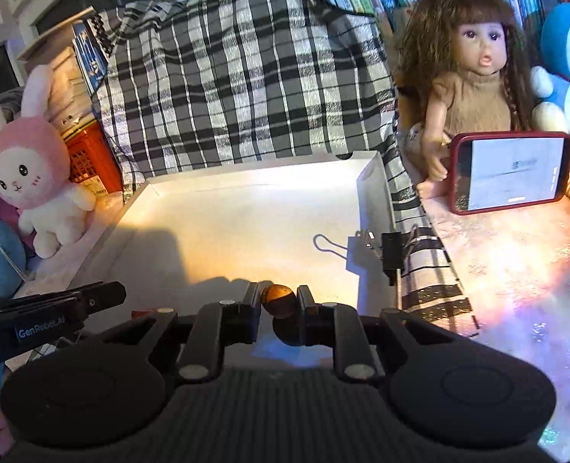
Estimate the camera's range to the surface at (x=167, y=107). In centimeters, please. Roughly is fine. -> 31
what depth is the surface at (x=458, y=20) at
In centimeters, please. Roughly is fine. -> 17
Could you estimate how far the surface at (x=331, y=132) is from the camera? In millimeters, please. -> 295
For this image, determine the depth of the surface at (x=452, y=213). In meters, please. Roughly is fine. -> 0.24
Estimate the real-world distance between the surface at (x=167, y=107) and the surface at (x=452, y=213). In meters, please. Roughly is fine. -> 0.35
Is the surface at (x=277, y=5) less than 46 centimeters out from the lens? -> Yes
